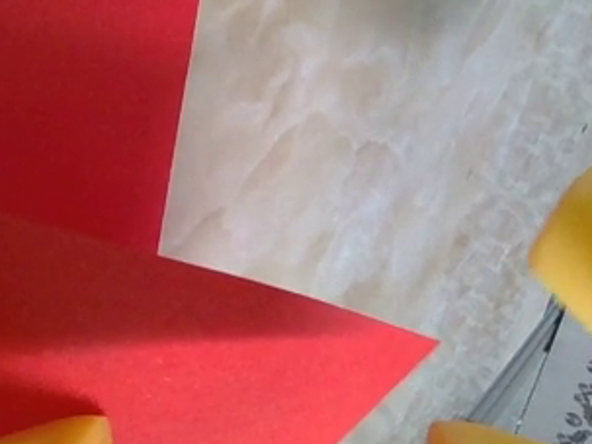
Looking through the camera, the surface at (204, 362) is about 9.6 centimetres away.
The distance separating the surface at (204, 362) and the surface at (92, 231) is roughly 3.4 centimetres.
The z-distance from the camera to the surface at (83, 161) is 11.0 centimetres.
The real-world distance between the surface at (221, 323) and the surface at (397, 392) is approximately 23.7 centimetres.
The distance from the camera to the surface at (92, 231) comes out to 11.8 centimetres.
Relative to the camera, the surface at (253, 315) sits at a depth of 9.6 centimetres.
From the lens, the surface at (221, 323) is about 9.4 centimetres away.
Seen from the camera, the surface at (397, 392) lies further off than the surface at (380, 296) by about 7.0 centimetres.
